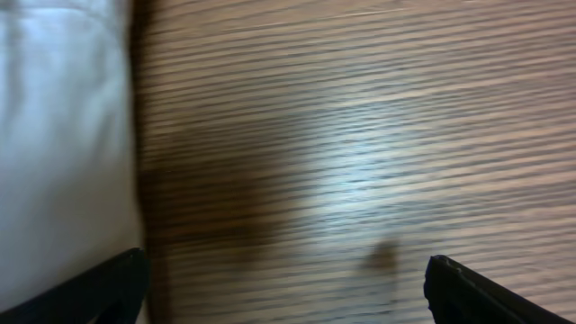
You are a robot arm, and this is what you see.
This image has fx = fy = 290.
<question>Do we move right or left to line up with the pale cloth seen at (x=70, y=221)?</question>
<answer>left</answer>
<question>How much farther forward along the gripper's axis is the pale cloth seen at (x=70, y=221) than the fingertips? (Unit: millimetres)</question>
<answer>roughly 25 millimetres</answer>
